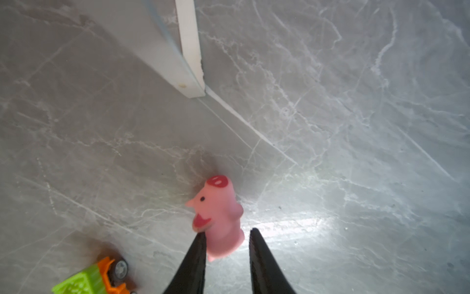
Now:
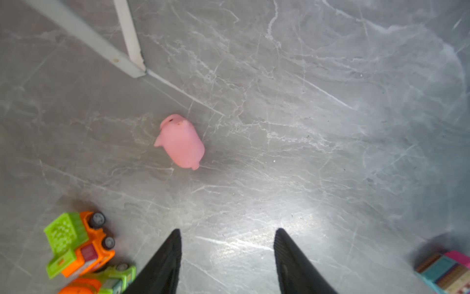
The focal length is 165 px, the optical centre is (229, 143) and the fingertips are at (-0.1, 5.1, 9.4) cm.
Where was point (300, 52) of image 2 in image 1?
[410, 98]
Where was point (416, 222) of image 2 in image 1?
out of view
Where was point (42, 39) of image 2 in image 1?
[60, 16]
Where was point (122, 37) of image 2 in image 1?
[178, 35]
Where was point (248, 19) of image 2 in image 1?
[354, 41]
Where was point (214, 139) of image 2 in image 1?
[278, 191]
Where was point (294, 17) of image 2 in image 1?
[415, 49]
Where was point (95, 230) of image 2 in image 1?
[117, 288]
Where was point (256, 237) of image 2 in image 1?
out of view
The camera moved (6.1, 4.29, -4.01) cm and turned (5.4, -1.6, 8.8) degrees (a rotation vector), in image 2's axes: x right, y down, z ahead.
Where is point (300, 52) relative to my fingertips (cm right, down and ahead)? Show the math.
In image 1: (410, 98)
Lens distortion: small
Without the rotation = (410, 98) rotated by (-5.4, 1.6, -8.8) degrees = (407, 86)
Disparity in x = 407 - 300 = 107 px
Pixels from centre = 407 - 229 = 178 px
Depth = (focal length * move right - pixels from centre * move ahead) / disparity = (165 * 6.1 - 178 * (-4.01)) / 107 = (1006.5 - (-713.78)) / 107 = 1720.28 / 107 = 16.1 cm
Right of the camera: about 7.0 cm
Down from the camera: about -8.3 cm
From the fingertips = (right, down, depth) - fingertips = (7.0, -8.3, 16.1) - (-0.1, 5.1, 9.4) = (7.1, -13.4, 6.7) cm
Between the fingers? no
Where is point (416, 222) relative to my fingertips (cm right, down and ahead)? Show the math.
In image 1: out of view, so can't triangulate
Depth: about 16.5 cm
Right of the camera: about 18.7 cm
Down from the camera: about 7.4 cm
From the fingertips = (right, down, depth) - fingertips = (18.7, 7.4, 16.5) - (-0.1, 5.1, 9.4) = (18.8, 2.3, 7.1) cm
Between the fingers? no
